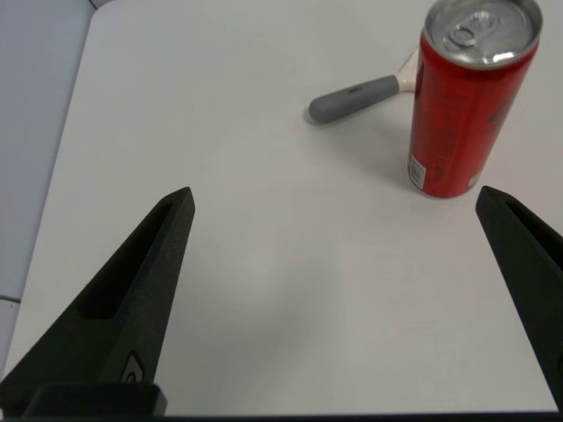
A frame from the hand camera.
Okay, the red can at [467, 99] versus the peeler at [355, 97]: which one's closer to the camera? The red can.
